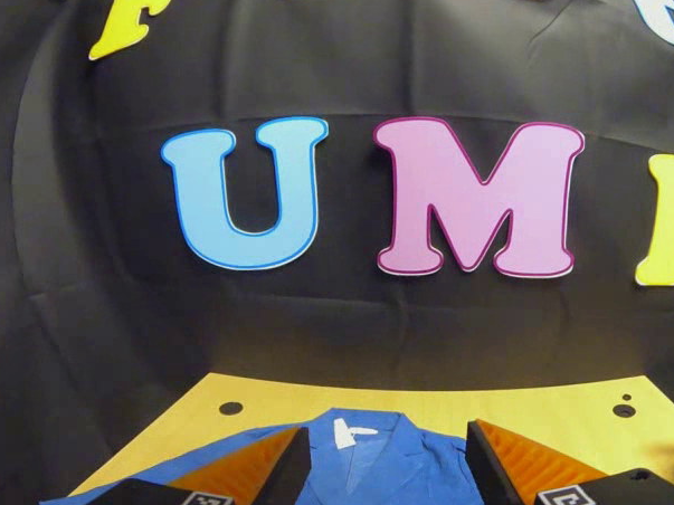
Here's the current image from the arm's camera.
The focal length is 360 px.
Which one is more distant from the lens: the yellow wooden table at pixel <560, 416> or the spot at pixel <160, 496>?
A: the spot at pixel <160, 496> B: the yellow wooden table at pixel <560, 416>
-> B
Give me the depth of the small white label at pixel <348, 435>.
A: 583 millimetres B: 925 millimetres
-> A
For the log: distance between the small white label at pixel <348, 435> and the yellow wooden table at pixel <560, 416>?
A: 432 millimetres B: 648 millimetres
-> A
